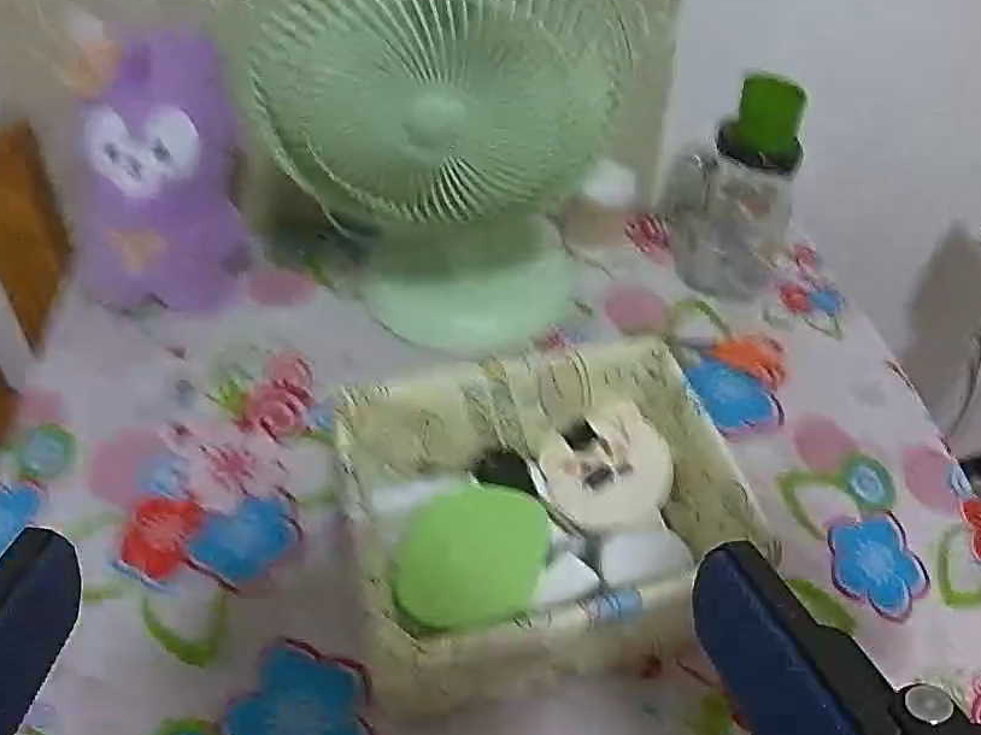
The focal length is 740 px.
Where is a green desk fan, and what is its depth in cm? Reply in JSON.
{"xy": [435, 76], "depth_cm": 36.2}
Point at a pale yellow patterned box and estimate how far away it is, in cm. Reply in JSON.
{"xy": [429, 424], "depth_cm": 41.3}
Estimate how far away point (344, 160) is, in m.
0.414
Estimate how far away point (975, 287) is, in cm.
80.5
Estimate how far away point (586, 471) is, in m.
0.412
